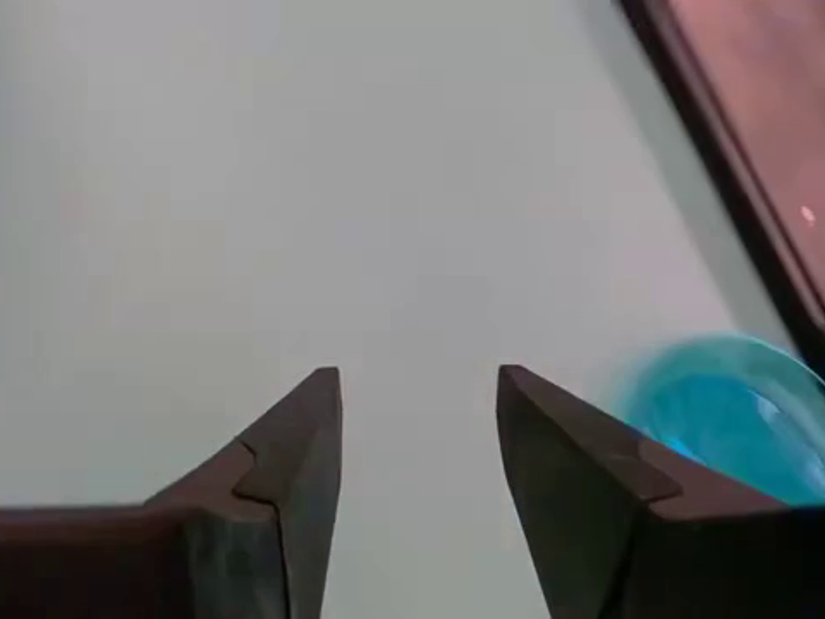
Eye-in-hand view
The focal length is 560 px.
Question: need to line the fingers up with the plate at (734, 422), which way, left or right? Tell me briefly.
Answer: Right, no doubt.

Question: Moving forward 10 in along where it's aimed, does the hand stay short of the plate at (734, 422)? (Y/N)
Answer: N

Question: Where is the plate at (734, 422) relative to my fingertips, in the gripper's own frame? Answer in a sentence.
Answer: Go 6.9 in right, 3.6 in down and 5.7 in forward.

